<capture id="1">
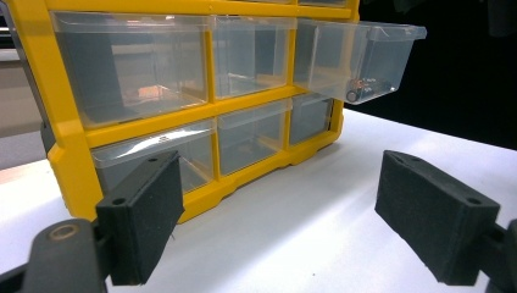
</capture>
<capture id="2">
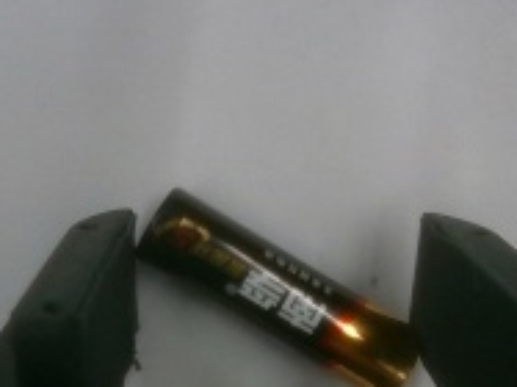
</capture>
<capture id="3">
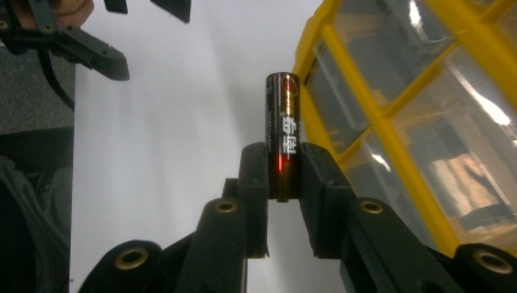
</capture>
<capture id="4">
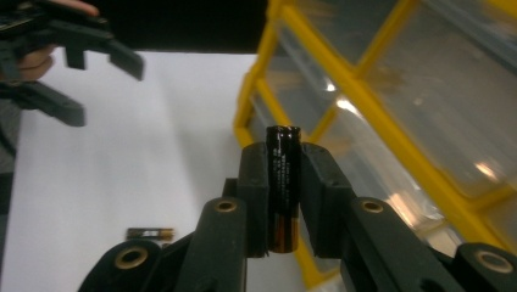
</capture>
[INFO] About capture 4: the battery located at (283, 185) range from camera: 0.094 m
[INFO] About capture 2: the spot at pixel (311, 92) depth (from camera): 0.114 m
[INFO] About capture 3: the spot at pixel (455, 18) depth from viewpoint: 0.154 m
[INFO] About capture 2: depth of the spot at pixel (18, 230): 0.104 m
